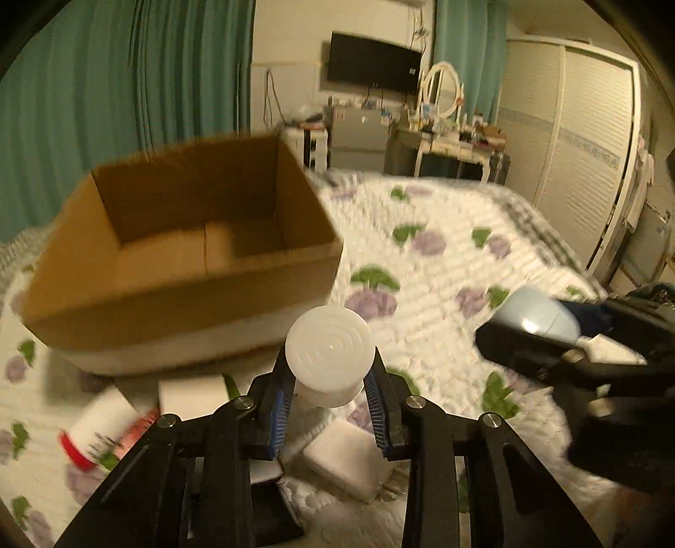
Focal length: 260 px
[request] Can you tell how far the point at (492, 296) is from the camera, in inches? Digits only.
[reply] 9.7
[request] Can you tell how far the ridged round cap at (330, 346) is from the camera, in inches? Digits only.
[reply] 3.5
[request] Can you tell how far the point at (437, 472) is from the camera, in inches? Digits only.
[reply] 1.7
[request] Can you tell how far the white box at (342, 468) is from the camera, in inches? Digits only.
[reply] 4.9
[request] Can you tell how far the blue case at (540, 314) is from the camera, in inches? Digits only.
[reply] 3.5
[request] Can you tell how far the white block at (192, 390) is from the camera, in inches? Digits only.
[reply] 6.1
